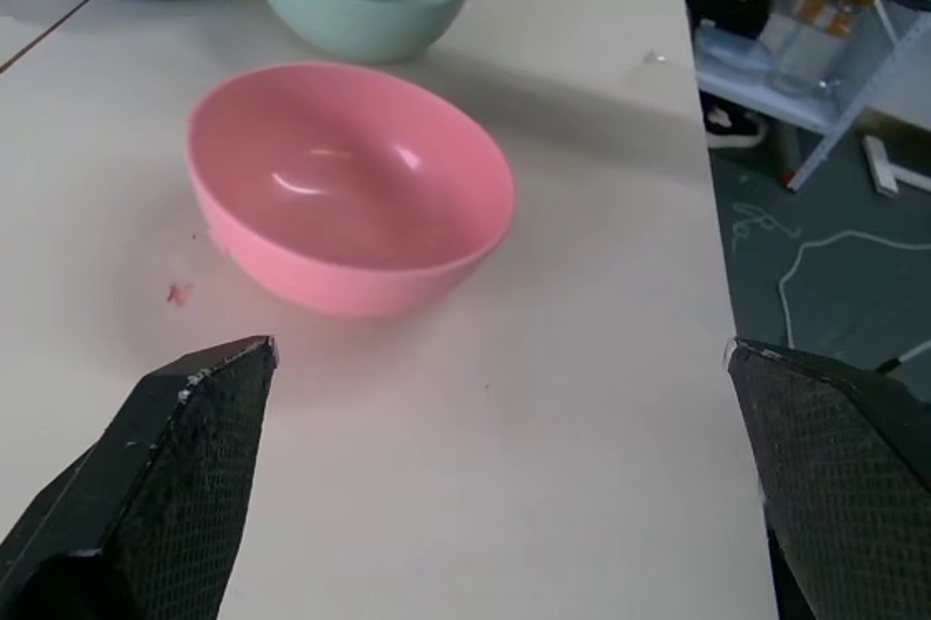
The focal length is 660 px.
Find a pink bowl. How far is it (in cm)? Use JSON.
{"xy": [348, 185], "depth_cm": 30.5}
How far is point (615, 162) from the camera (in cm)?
37.9
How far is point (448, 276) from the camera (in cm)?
23.6
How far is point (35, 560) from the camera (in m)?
0.056
